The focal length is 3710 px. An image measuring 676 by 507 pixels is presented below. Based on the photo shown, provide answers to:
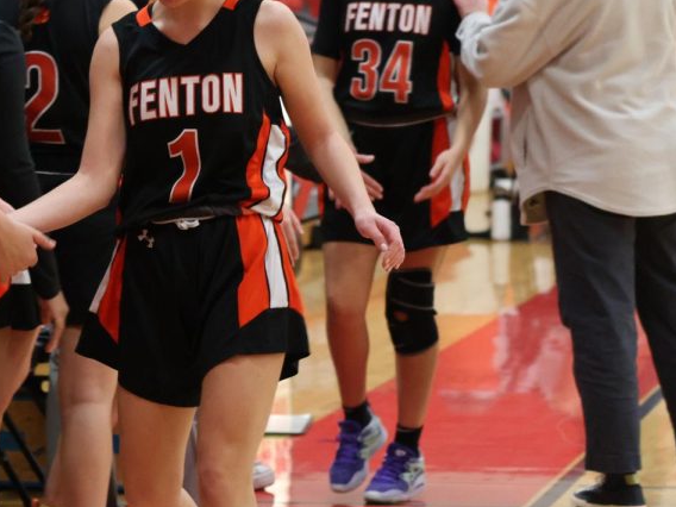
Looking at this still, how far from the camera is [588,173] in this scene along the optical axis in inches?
361

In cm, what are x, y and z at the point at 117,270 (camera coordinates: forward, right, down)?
(662, -39, 3)

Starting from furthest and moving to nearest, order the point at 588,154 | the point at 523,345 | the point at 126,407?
1. the point at 523,345
2. the point at 588,154
3. the point at 126,407

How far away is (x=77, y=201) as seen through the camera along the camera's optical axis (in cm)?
652

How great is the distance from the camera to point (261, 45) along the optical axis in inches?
257

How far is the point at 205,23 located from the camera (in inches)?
257

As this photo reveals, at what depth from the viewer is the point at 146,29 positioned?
660 centimetres

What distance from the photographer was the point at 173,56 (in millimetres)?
6511

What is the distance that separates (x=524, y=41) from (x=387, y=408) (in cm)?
307

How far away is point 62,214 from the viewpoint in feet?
21.4

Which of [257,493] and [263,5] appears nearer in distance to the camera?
[263,5]

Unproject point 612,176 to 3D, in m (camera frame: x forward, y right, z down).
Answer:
(9.13, 0.67, -0.19)

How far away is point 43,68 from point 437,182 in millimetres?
1555

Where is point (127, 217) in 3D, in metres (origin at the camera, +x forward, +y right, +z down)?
(6.59, -0.37, -0.06)

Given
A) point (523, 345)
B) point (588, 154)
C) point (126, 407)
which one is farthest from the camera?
point (523, 345)

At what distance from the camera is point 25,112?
7.70m

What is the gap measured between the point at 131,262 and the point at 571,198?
285 cm

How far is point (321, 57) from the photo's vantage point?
972 centimetres

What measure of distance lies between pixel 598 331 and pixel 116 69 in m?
2.97

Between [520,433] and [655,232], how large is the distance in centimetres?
200

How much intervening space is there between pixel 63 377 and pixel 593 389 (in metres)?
1.83

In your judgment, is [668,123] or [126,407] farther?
[668,123]

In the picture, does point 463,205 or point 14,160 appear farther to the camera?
point 463,205
